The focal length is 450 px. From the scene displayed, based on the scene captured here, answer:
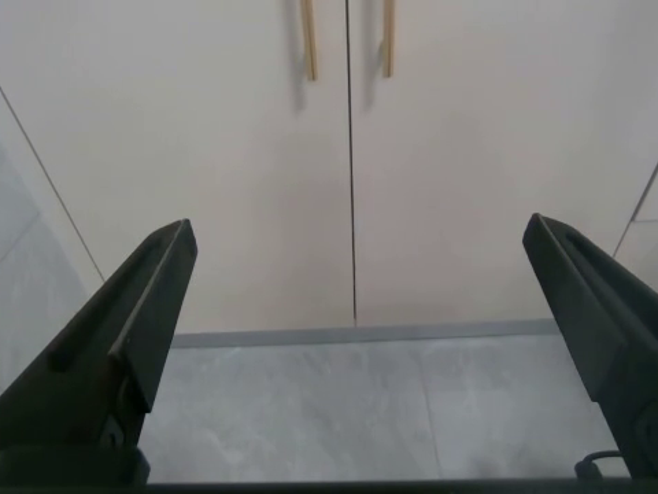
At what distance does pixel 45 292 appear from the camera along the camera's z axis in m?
0.626

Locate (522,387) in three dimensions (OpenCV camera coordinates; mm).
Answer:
(361, 262, 812)

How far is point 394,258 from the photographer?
27.41 inches

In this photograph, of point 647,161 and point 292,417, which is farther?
point 292,417

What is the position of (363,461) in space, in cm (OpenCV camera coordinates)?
(5.8, 35.9, 72.8)

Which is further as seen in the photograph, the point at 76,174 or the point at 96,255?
the point at 96,255

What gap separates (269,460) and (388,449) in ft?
0.668

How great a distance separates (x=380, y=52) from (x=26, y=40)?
0.388m

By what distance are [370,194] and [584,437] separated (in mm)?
561

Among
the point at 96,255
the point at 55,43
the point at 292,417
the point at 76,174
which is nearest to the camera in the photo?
the point at 55,43

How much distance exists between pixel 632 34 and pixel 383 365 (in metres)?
0.649

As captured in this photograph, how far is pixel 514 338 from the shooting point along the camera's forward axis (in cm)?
89.6

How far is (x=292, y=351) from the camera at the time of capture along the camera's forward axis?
90.6cm

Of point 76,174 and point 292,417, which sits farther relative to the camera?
point 292,417

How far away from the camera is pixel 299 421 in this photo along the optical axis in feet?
2.594

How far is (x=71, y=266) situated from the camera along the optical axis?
0.689m

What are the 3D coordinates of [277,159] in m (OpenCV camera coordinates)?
(-0.067, -0.113, 0.579)

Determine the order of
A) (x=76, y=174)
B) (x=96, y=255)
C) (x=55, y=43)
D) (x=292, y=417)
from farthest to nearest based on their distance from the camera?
(x=292, y=417) → (x=96, y=255) → (x=76, y=174) → (x=55, y=43)

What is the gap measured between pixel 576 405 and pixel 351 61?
27.89 inches

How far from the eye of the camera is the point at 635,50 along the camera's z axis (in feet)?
1.624

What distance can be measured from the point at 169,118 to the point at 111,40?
0.101 meters

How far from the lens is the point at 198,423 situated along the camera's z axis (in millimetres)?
798

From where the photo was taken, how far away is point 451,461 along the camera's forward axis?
71.9cm
